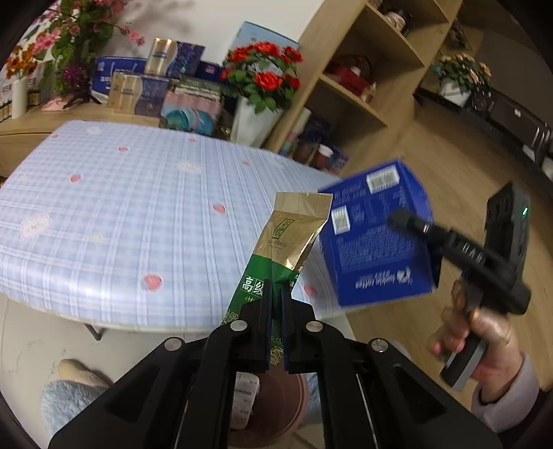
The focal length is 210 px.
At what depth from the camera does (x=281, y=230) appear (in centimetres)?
13.2

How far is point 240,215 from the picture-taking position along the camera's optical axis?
42.3 cm

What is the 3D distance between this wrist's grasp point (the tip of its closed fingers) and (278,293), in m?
0.019

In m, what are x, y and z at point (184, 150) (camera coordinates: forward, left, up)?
(0.513, 0.247, 0.215)

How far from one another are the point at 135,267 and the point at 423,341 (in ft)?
3.179

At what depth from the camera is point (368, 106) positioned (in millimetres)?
684

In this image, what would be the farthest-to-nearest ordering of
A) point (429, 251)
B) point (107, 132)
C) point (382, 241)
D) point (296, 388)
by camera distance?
1. point (107, 132)
2. point (296, 388)
3. point (382, 241)
4. point (429, 251)

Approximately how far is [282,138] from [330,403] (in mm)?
787

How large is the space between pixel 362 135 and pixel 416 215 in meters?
0.898

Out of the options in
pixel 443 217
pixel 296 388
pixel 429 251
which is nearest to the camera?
pixel 429 251

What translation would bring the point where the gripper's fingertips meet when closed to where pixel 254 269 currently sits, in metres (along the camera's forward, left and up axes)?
(0.001, 0.013, 0.010)

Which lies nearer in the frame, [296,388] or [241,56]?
[296,388]

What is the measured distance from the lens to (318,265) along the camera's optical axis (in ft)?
1.383

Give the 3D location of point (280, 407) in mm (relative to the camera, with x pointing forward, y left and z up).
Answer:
(368, -14, -416)

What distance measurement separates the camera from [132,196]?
32.3 centimetres

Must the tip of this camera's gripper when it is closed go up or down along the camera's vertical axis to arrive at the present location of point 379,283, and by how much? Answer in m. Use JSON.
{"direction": "down", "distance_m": 0.024}

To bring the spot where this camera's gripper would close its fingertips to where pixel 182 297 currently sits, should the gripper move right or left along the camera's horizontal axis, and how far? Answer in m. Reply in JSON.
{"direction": "left", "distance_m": 0.121}

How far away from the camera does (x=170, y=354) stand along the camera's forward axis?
0.056 metres

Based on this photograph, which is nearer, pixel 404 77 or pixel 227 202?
pixel 227 202

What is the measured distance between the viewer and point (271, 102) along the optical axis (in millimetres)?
572

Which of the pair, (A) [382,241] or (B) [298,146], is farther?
(B) [298,146]

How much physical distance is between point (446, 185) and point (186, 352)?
0.942 m

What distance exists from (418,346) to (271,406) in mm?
649

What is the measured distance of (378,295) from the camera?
20.5 centimetres

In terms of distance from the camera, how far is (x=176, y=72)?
0.587 m

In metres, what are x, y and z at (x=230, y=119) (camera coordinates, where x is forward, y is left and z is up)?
(0.842, 0.198, 0.488)

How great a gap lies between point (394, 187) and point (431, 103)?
0.922 metres
